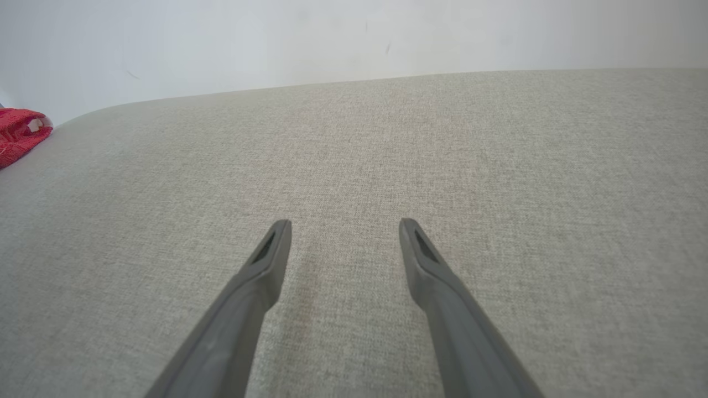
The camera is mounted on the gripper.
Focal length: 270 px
Compute the depth of the white wall at [354, 33] in camera coordinates. Answer in centimeters. Tell me briefly.

Roughly 42.1cm.

Could you check if the spot at [629, 303] is closer to the camera than 4cm?

Nope.

How far is the spot at [625, 24] from me, looking through this camera, in centimeters? Tell me briefly.

The depth is 33.6cm.

Give me the direct distance from the white wall at [354, 33] to the spot at [625, 24]. Answer in centimeters. Tell me briefly.

My estimate is 37.1cm.

How far does the camera sit from the spot at [563, 32], in centimeters? Tell me briefly.

36.0cm or so.

